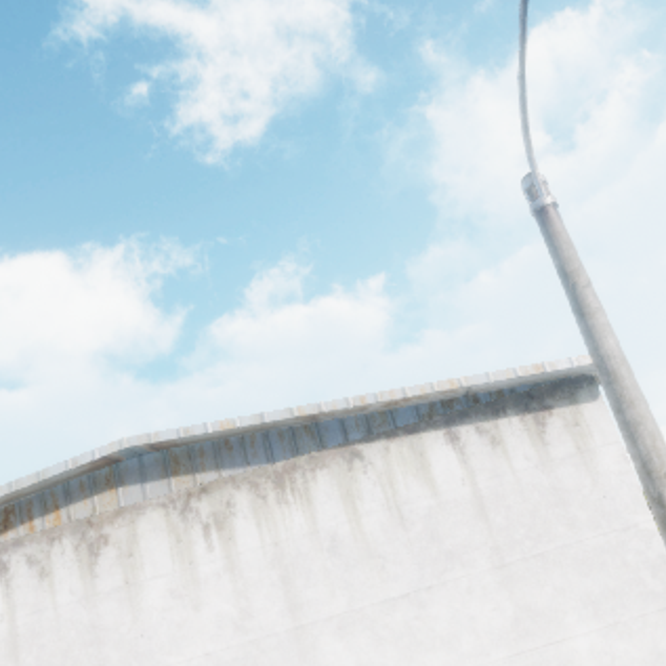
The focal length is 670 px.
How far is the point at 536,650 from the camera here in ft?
33.7

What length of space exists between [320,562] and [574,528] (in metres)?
4.29

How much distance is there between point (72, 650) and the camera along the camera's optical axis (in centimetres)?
1099

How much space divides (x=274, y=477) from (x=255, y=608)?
2.14m

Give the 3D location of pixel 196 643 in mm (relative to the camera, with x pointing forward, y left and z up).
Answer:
(10829, 2181, -5102)

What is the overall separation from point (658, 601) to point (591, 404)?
11.1 feet

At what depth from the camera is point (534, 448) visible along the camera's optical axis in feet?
37.6

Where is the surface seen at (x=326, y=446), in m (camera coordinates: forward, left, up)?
(11.82, 0.08, -2.08)

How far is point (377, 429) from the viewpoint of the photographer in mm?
11853

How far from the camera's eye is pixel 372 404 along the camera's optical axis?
11.5 metres

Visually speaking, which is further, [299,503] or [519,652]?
[299,503]

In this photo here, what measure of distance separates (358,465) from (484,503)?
7.40 feet

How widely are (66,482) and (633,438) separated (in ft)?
31.8

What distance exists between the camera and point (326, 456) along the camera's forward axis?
38.6ft

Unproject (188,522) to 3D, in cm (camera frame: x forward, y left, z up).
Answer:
(1157, 245, -332)

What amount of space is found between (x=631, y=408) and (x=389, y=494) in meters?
6.02

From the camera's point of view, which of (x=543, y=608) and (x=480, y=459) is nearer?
(x=543, y=608)

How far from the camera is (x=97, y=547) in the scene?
11560 millimetres

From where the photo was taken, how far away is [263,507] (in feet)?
37.9

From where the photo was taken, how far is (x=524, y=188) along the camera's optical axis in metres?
7.14
